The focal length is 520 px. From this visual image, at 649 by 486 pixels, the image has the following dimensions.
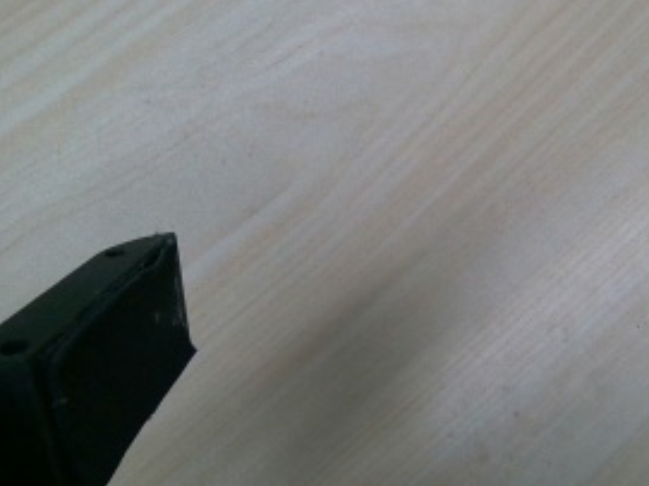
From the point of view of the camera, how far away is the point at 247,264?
0.15m

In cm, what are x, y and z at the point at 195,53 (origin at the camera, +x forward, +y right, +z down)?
(16.1, -3.7, -5.6)

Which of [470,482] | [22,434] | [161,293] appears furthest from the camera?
[470,482]

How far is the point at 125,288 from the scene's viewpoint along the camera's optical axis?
78 millimetres

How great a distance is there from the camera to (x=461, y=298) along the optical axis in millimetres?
150

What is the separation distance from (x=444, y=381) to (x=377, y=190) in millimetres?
60

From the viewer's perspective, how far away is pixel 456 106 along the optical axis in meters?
0.16

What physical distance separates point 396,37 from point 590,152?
0.07 meters

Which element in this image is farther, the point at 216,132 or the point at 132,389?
the point at 216,132

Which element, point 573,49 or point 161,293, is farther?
point 573,49

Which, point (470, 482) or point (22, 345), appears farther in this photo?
point (470, 482)

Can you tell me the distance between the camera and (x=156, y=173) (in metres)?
0.16

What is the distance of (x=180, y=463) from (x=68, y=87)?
0.11 meters

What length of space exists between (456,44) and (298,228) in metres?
0.07

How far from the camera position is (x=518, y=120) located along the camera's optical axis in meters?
0.15

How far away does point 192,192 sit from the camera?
0.514 ft

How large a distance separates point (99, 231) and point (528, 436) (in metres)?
0.14

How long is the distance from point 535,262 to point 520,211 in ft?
0.05

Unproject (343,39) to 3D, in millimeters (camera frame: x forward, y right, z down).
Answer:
(159, 6, -62)

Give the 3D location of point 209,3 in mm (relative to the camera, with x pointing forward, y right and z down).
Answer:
(162, -34, -71)

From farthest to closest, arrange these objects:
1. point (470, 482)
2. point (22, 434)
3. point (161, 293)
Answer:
1. point (470, 482)
2. point (161, 293)
3. point (22, 434)

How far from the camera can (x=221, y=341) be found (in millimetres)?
152

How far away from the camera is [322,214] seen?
15.4cm
